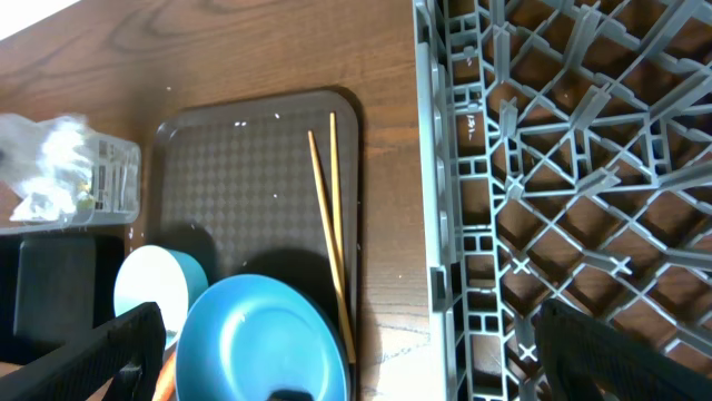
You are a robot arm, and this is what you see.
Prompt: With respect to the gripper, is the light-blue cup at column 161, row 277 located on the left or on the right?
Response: Left

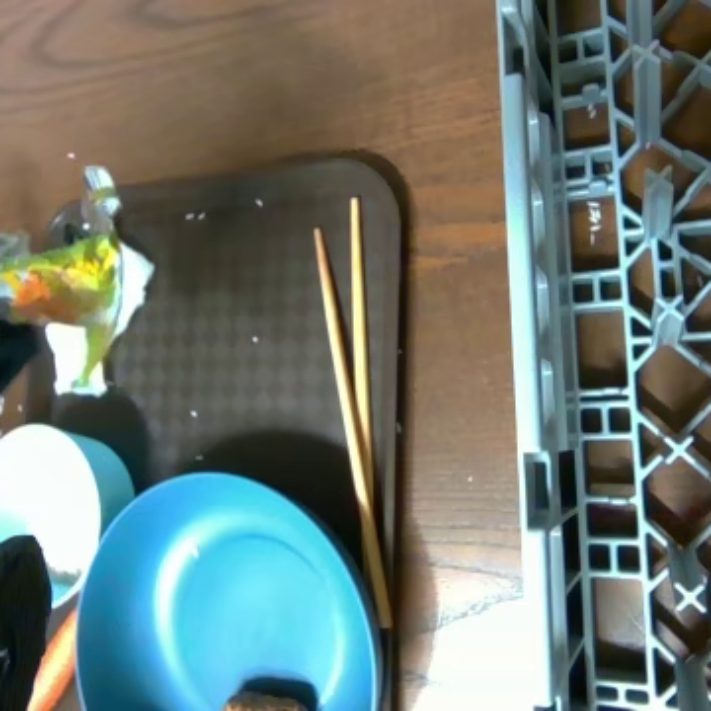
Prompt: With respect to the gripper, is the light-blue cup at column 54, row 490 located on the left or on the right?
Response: Left

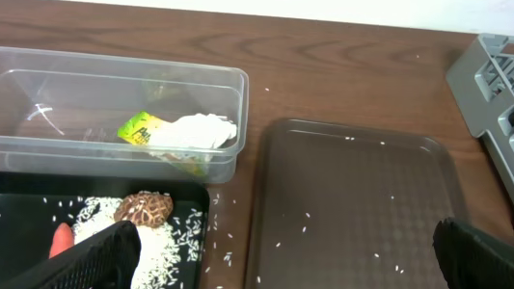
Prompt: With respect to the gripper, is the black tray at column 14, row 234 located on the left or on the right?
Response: Left

